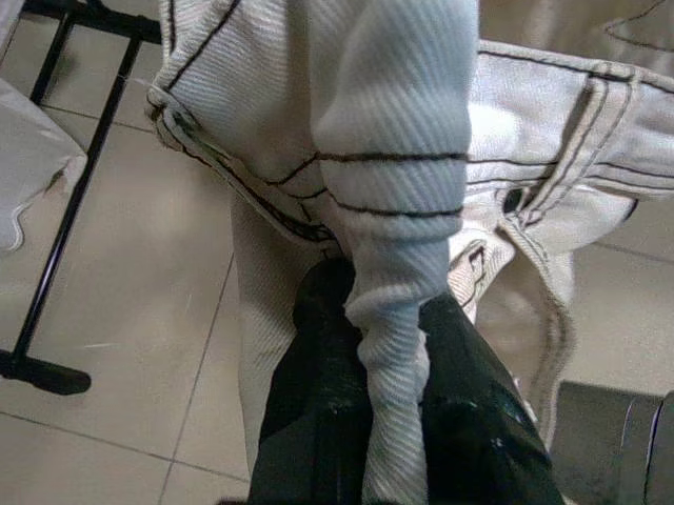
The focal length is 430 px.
**For this image, determine the depth of the point at (66, 288).**
758mm.

**How much is the distance from the point at (410, 483) to the point at (292, 236)?**
52mm.

**Say the depth of the point at (524, 211).**
131mm.

**Determine the distance from the point at (66, 288) to the point at (425, 409).**
866mm.

**Can you tell me whether the point at (181, 352) or the point at (425, 409) is closer to the camera?**
The point at (425, 409).

**Pick the farther one: the point at (410, 483) or the point at (54, 167).**
The point at (54, 167).

**I'd like the distance from the camera to the point at (292, 236).**
90mm.

